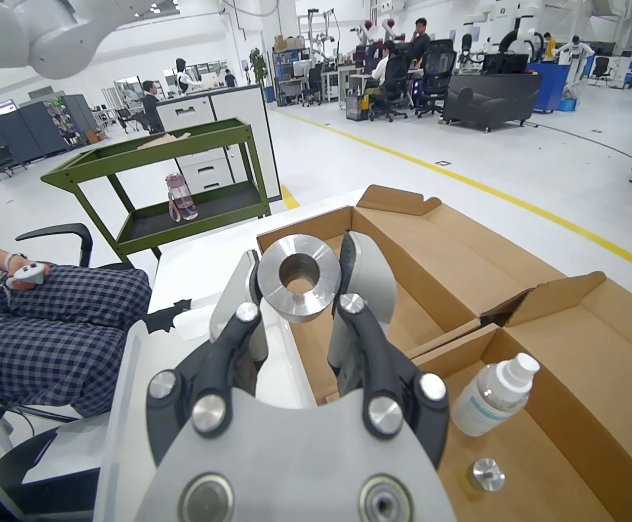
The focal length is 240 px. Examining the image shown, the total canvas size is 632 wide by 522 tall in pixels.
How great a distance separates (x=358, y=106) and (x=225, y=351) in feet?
16.729

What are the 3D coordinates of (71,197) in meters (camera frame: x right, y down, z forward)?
(-2.976, -0.669, 2.813)

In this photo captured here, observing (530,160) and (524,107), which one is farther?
(524,107)

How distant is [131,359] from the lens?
270 millimetres

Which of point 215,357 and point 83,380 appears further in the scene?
point 83,380

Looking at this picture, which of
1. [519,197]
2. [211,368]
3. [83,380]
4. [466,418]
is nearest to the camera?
[211,368]

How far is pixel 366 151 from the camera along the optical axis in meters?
2.849

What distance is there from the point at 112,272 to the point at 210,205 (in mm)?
628

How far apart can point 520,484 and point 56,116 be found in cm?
732.7

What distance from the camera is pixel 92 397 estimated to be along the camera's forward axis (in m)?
0.496

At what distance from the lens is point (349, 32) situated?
5.569 m

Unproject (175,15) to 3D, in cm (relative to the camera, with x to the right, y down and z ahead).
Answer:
(-296.8, -531.6, 487.6)

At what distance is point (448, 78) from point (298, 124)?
265.7cm

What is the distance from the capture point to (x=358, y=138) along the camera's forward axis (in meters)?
3.327

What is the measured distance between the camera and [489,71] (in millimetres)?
2836

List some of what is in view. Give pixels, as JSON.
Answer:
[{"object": "metal ring", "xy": [300, 307]}]

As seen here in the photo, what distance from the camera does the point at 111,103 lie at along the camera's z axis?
5.243m

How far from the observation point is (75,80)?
190.05 inches
